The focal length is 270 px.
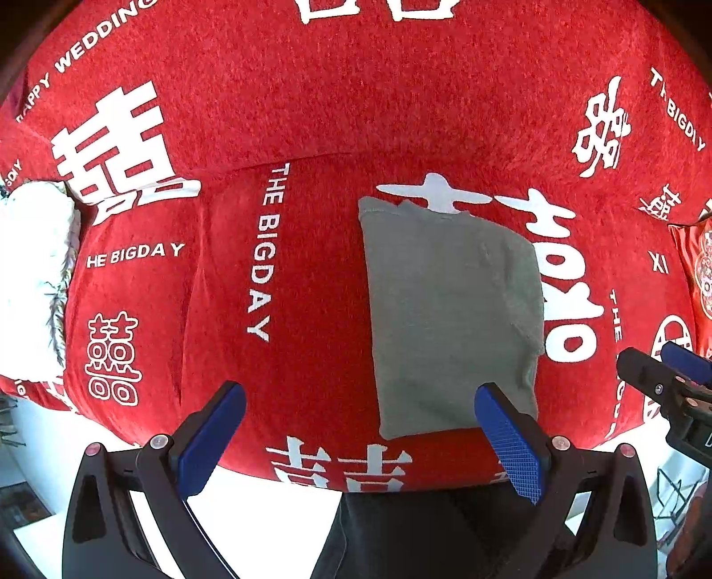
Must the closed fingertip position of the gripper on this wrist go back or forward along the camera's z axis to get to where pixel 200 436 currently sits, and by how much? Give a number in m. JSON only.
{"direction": "back", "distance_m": 0.055}

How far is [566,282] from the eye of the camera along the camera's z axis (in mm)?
359

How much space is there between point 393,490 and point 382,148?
0.521m

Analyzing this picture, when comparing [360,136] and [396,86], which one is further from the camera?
[360,136]

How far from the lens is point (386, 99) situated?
11.10 inches

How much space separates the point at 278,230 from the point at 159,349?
28.7cm

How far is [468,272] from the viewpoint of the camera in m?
0.315

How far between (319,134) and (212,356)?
35.6 cm

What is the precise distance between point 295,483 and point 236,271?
34.1cm

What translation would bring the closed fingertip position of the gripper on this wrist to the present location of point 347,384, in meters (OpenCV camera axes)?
(-0.014, 0.069, 0.206)

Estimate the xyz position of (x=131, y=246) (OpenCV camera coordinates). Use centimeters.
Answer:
(-45.7, -11.2, 40.3)

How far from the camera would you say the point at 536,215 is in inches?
15.45

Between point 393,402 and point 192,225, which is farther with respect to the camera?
point 192,225

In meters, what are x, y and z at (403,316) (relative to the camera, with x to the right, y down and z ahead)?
(0.050, 0.017, 0.306)

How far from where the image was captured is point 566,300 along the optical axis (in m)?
0.351

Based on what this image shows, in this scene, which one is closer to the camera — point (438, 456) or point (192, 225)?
point (438, 456)

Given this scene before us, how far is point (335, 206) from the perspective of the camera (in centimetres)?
40.1

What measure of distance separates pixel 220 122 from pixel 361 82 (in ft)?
0.707

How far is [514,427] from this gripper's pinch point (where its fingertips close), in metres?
0.077

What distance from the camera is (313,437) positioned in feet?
1.087

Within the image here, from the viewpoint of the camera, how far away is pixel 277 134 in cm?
33.2

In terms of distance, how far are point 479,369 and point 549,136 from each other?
364mm

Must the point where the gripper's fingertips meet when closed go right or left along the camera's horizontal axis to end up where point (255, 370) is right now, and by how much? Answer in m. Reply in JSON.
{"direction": "left", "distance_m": 0.139}

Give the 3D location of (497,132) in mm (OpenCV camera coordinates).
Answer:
(199, -244, 304)

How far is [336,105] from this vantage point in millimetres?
291
